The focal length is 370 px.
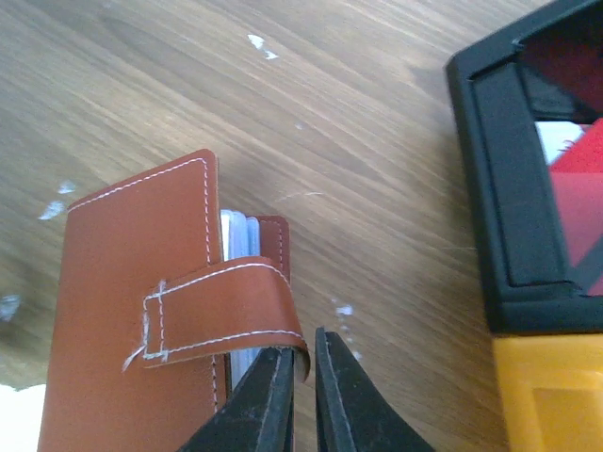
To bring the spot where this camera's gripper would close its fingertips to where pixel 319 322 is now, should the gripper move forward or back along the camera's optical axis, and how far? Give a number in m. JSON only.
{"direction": "forward", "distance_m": 0.052}

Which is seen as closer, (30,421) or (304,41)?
(30,421)

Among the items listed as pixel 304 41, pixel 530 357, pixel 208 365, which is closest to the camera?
pixel 208 365

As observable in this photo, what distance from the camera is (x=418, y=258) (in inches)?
6.41

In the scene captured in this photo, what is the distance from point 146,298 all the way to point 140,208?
30 mm

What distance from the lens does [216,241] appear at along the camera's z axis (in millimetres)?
103

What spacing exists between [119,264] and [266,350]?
2.40 inches

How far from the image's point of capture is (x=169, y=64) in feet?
0.581

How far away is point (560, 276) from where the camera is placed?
0.121 meters

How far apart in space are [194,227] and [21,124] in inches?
4.44

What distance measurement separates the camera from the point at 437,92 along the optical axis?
194 millimetres

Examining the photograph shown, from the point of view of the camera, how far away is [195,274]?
0.318 ft

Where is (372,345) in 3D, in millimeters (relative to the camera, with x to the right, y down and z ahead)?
(28, 47, 148)

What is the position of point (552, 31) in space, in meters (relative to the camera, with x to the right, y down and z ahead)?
(0.097, -0.076, 0.142)

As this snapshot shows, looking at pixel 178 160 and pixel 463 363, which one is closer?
pixel 178 160

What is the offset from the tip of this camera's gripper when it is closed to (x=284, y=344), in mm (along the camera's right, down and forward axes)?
(-5, -6, -12)

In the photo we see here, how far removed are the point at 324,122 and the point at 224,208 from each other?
6.5 centimetres

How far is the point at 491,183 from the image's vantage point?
0.141m

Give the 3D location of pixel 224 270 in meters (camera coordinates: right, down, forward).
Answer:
(-0.020, 0.011, 0.093)

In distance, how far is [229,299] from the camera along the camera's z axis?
0.090m

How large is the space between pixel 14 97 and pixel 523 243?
0.711 feet

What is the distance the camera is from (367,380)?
68mm

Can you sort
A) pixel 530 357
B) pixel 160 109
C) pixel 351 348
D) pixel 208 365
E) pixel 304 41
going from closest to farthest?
pixel 208 365
pixel 530 357
pixel 351 348
pixel 160 109
pixel 304 41

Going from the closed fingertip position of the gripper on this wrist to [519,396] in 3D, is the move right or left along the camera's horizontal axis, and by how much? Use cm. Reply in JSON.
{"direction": "right", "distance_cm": 6.8}

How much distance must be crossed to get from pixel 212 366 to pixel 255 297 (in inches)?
0.89

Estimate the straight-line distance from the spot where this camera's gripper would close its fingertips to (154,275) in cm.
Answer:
4.8

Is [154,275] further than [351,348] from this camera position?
No
